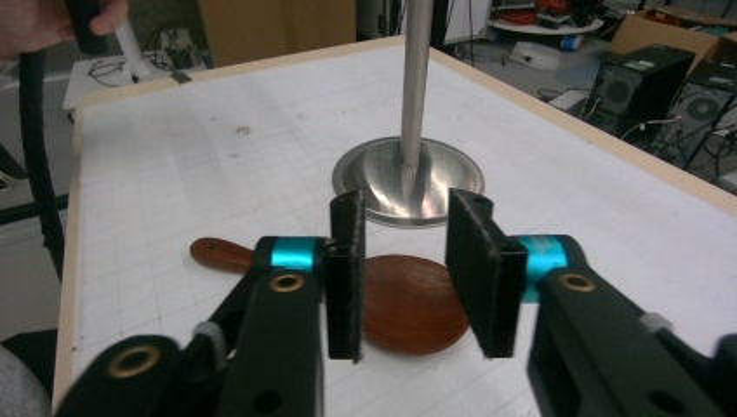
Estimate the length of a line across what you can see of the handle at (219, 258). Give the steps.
Real size ≈ 2.2 cm
Endpoints: (216, 268), (225, 240)
Size in pixels = sqrt((225 - 216)^2 + (268 - 240)^2) = 29 px
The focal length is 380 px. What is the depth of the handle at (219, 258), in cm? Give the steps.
Distance from the camera = focal length * real size / size in pixels = 380 * 2.2 / 29 = 28.8 cm
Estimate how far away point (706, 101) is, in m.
1.307
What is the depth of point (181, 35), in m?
2.125
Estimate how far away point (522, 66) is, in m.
2.353
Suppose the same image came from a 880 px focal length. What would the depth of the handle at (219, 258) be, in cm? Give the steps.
Distance from the camera = focal length * real size / size in pixels = 880 * 2.2 / 29 = 66.8 cm
